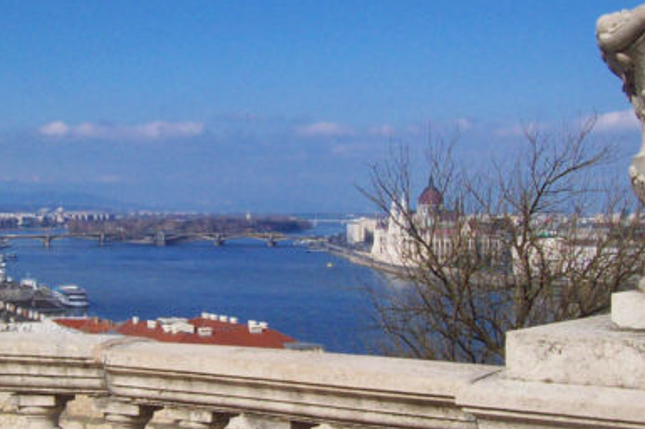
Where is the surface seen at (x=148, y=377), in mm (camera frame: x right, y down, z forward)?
(-486, 456, 2873)

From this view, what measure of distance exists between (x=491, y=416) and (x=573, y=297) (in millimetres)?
11132

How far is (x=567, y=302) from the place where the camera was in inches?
515

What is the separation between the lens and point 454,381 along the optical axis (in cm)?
242

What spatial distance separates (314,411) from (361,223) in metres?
30.1

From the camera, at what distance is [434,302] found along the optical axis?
1432cm

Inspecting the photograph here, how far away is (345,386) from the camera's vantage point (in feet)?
8.36

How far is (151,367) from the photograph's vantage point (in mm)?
2849

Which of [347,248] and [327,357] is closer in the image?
[327,357]

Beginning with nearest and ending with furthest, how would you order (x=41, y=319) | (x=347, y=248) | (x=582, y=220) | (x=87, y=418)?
(x=87, y=418) → (x=582, y=220) → (x=41, y=319) → (x=347, y=248)

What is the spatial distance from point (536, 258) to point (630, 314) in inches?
484

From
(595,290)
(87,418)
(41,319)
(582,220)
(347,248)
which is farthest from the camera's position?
(347,248)

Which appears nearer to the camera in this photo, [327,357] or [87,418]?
[327,357]

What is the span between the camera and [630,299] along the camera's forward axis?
2.34 m

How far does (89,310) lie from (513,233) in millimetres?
37113

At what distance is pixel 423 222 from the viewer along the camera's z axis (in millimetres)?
16233

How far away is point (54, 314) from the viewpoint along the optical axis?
36737mm

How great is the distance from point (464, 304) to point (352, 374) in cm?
1159

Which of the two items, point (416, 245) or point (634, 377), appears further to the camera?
point (416, 245)

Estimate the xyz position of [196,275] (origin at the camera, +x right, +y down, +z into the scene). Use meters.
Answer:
(-9.11, 4.44, 74.90)

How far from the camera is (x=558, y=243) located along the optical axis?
15.0 meters

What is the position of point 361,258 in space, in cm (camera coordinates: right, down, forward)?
(108, 127, 2983)

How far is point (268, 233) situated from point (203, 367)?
7507 centimetres
